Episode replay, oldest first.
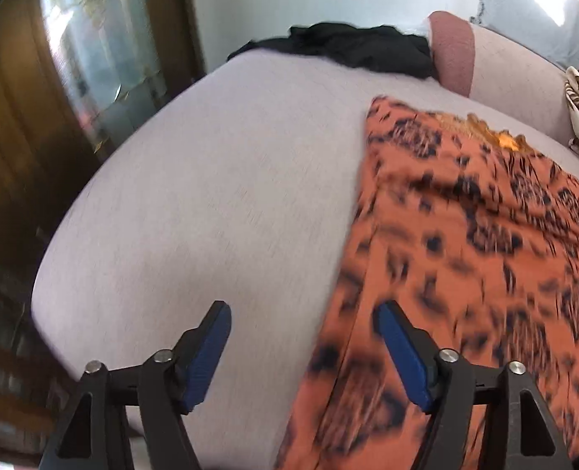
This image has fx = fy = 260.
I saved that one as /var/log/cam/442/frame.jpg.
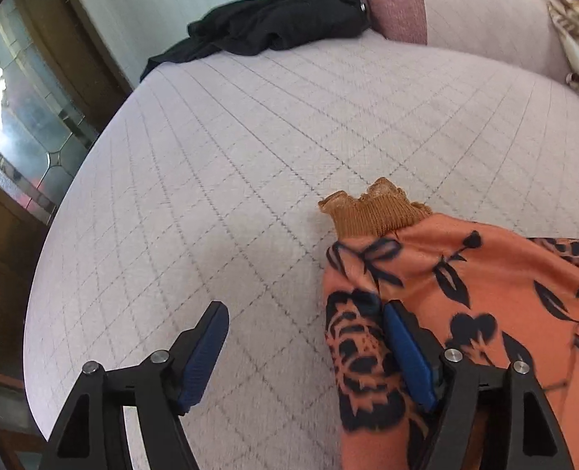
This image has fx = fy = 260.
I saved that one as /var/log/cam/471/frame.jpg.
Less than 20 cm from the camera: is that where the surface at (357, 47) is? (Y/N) N
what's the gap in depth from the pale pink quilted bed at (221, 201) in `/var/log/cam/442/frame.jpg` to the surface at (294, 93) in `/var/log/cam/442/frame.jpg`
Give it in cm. The gap is 16.0 cm.
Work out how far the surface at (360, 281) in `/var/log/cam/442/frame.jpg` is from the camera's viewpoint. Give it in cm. The camera is 17.6 cm from the surface at (360, 281) in `/var/log/cam/442/frame.jpg`.
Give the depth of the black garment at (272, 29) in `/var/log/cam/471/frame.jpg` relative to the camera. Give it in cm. Roughly 34.4 cm.
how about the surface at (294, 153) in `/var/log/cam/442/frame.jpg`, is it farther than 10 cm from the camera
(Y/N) Y
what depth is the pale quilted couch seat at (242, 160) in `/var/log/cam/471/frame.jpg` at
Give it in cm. Roughly 25.3 cm.
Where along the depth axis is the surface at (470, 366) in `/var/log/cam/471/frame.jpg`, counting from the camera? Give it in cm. Estimated at 5.8 cm.
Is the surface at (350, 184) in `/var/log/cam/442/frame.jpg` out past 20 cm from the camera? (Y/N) Y
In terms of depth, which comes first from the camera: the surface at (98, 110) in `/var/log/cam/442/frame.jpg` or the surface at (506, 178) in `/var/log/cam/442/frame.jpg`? Pretty sure it's the surface at (506, 178) in `/var/log/cam/442/frame.jpg`.
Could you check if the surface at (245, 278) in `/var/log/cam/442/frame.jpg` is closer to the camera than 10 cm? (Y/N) N
